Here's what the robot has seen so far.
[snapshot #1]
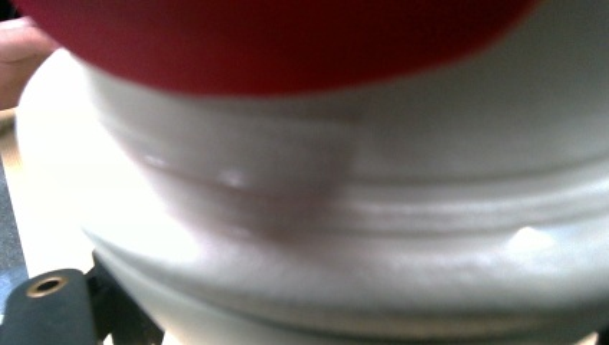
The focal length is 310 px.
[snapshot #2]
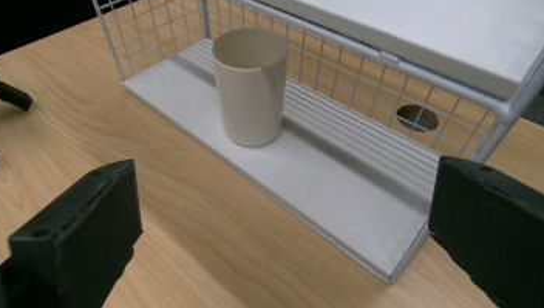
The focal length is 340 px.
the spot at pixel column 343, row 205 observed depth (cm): 31.2
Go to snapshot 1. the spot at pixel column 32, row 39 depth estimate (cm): 25.8
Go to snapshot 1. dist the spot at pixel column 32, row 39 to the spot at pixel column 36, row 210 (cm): 14.3
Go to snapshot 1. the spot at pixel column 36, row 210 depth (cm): 24.4
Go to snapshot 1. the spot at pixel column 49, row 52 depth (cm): 26.7
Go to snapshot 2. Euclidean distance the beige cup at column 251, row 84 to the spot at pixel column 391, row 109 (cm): 21.3
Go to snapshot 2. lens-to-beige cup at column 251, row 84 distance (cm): 28.8
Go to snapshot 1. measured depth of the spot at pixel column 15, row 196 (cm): 25.7
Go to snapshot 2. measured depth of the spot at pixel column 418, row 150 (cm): 35.9
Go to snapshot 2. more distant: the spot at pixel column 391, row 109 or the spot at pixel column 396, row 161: spot at pixel column 391, row 109
